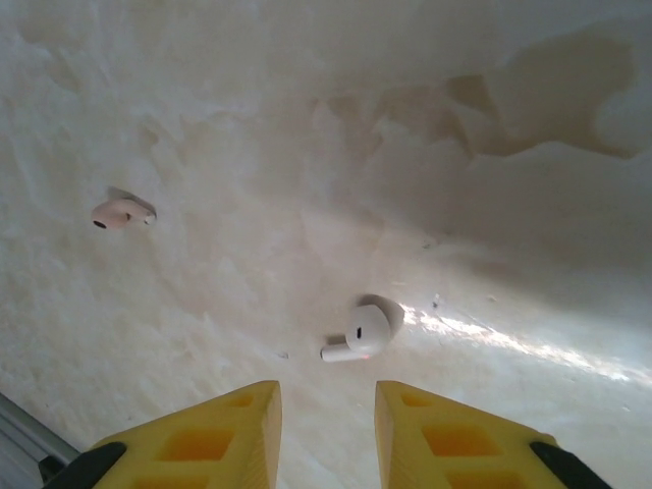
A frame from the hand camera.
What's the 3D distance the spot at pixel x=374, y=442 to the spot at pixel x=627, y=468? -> 81 mm
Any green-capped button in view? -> no
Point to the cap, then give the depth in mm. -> no cap in view
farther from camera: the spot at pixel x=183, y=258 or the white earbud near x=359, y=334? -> the spot at pixel x=183, y=258
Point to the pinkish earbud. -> x=118, y=211
